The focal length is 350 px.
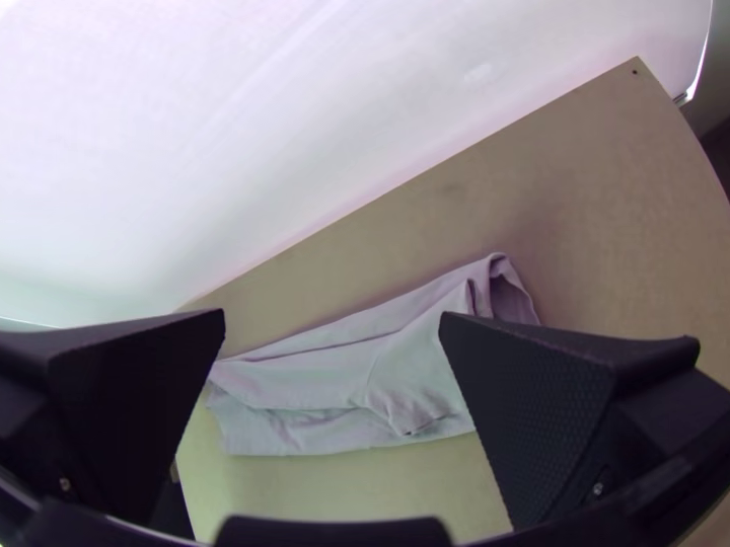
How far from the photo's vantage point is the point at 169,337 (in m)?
0.073

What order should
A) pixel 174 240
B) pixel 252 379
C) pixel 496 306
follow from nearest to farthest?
pixel 496 306
pixel 174 240
pixel 252 379

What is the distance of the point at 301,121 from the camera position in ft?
1.164

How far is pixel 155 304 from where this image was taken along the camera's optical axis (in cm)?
78.3

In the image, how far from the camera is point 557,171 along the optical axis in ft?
1.092

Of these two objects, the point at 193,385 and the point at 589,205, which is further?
the point at 589,205

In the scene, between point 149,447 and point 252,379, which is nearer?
point 149,447

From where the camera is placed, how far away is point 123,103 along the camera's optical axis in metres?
0.255

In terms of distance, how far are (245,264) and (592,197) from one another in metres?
0.590

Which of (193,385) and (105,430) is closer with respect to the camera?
(105,430)

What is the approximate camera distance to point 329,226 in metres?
0.531

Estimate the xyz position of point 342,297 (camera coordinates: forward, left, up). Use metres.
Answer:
(0.500, 0.032, -0.034)

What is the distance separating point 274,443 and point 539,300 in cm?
48.4

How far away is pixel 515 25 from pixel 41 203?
655 millimetres

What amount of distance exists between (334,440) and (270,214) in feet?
1.178

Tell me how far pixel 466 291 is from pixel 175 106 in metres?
0.350

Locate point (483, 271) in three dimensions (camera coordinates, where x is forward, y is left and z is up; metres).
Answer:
(0.346, -0.122, -0.001)

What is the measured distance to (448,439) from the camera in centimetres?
37.5

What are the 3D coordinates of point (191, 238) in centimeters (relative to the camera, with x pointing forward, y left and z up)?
(53.4, 29.2, 5.4)

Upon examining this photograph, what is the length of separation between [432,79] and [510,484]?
37.4 cm

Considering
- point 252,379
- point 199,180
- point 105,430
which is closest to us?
point 105,430

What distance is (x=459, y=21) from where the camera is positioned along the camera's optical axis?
264 mm

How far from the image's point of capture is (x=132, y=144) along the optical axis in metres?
0.309
